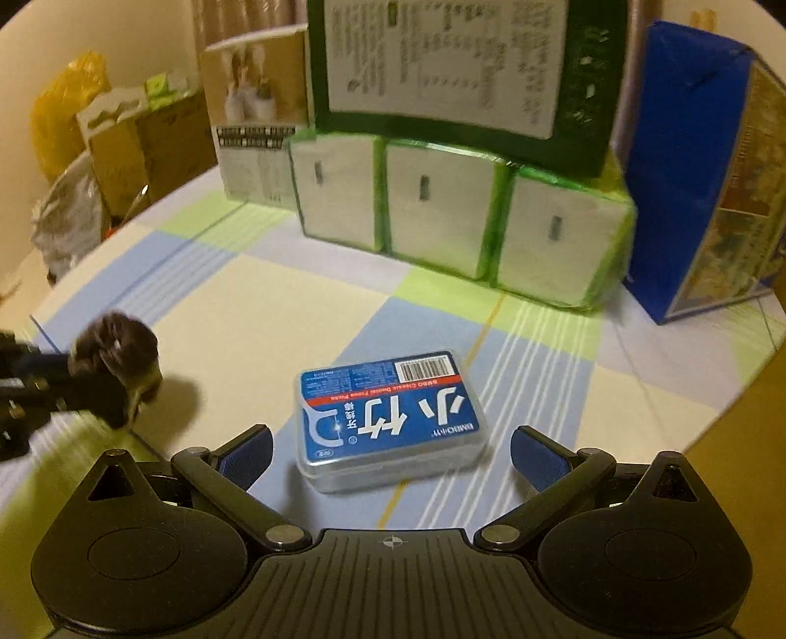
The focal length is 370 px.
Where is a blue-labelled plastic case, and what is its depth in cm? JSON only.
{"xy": [402, 418], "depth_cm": 15.7}
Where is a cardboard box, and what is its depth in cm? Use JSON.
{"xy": [694, 220], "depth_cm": 18.1}
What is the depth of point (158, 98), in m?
0.881
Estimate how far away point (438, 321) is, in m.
0.243
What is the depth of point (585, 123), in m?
0.163
